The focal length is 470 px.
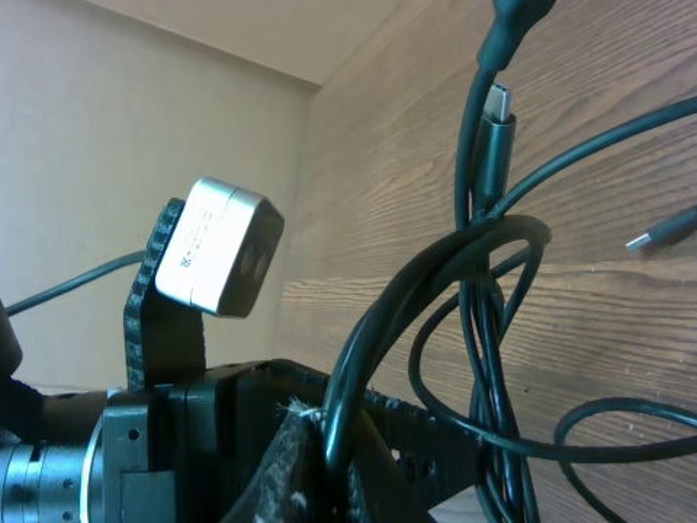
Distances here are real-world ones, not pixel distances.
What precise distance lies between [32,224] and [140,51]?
339mm

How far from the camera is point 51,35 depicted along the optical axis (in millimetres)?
744

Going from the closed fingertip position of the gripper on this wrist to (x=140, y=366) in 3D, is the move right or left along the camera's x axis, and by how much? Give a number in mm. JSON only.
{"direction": "left", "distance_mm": 64}

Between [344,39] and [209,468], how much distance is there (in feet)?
2.403

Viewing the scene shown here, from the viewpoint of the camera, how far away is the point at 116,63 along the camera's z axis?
78.2 centimetres

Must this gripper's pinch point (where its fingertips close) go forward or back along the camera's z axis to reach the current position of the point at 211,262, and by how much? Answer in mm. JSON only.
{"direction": "forward", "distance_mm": 53}

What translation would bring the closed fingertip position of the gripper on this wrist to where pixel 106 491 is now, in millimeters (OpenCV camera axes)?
(-60, 25, 24)

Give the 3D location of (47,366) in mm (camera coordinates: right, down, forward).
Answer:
(-475, 166, 731)

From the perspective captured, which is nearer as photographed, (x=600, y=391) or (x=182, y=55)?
(x=600, y=391)

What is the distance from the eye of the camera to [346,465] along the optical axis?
0.233 feet

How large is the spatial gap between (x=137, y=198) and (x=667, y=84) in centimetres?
75.2

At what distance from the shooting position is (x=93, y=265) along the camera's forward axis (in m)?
0.760

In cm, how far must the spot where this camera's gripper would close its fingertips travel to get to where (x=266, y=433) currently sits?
5.1

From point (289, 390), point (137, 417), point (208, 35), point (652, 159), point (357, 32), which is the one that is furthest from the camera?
point (208, 35)

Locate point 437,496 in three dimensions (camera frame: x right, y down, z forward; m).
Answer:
(0.029, 0.076, 0.152)

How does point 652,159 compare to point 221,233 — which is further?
point 652,159

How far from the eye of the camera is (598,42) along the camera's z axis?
0.327m

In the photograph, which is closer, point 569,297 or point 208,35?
point 569,297

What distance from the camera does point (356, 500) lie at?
6.1cm

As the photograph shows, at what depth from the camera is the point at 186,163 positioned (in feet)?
2.724

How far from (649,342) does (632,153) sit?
0.377ft

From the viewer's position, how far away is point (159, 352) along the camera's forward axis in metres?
0.153

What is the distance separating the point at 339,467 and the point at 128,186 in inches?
32.37

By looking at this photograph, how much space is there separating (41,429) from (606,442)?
283 mm

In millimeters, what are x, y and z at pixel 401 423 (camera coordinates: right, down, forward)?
(17, 53, 156)

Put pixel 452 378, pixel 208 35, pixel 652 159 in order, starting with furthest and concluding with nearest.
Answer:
pixel 208 35, pixel 452 378, pixel 652 159

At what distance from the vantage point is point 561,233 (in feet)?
1.081
